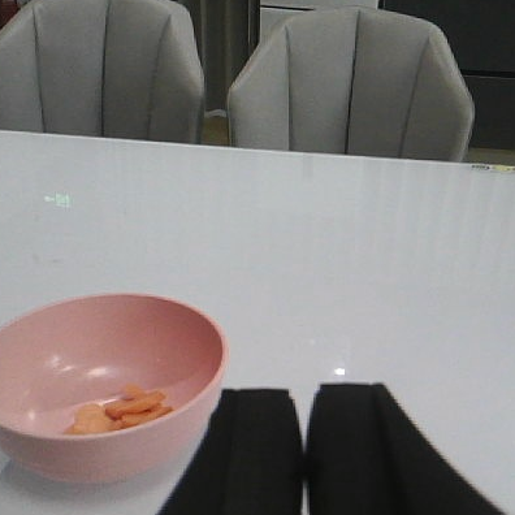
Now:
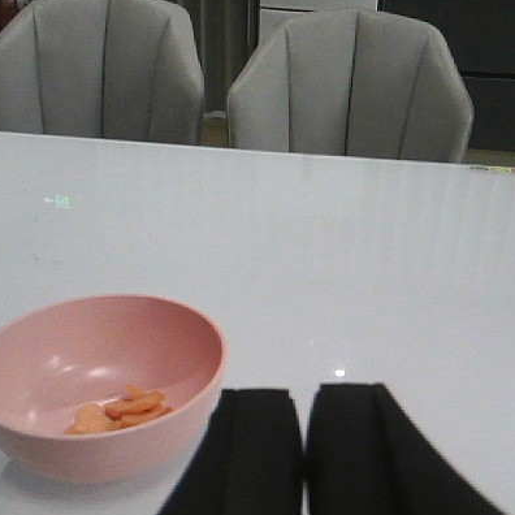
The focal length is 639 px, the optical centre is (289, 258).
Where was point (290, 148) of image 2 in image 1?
[291, 147]
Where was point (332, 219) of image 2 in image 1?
[332, 217]
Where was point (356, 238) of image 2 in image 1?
[357, 237]
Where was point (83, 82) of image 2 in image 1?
[84, 81]
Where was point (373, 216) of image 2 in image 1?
[374, 215]
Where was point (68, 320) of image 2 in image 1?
[68, 319]
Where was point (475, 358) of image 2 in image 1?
[476, 357]
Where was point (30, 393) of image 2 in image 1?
[30, 392]
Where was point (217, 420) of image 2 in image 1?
on the gripper
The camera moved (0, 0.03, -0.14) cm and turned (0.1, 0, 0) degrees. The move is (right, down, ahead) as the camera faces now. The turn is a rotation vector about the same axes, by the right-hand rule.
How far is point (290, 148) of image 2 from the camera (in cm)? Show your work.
Same point in image 1: (291, 147)
Lens distortion: small
Corrected for the turn = (291, 147) rotated by (-0.1, 0, 0) degrees = (291, 148)
Shift in x = 291 − 290 = 1 px, too small to triangulate
Estimated depth ≈ 132.4 cm
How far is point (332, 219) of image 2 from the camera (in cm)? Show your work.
Same point in image 1: (332, 217)
Lens distortion: small
Corrected for the turn = (332, 217) rotated by (-0.1, 0, 0) degrees = (332, 218)
Shift in y = 218 − 219 = -1 px, too small to triangulate
Estimated depth ≈ 69.2 cm
